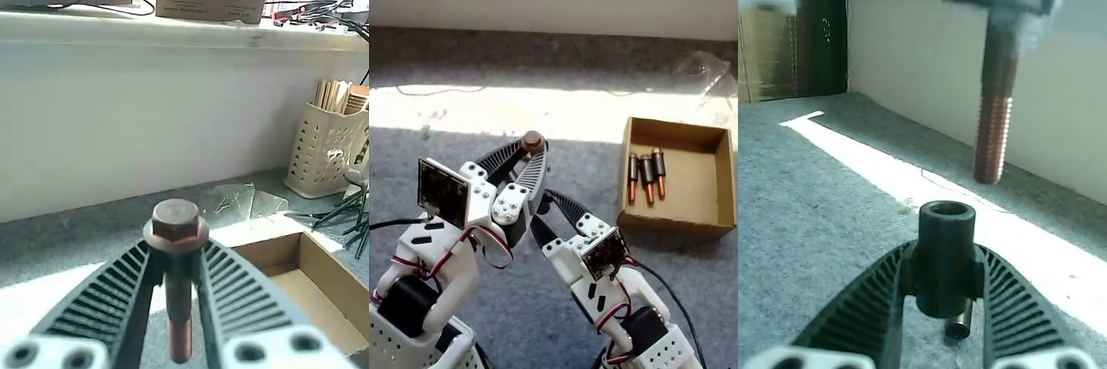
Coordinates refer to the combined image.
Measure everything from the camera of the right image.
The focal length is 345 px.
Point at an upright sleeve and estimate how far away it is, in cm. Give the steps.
Pixel: (947, 246)
Edges: (943, 201), (943, 317)
Apparent span = 317 - 201 = 116 px
Actual span: about 3.7 cm
Depth = focal length * actual span / apparent span = 345 * 3.7 / 116 = 11.0 cm
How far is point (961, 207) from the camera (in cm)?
11.3
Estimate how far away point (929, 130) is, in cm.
63.6
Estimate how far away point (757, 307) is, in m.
0.258
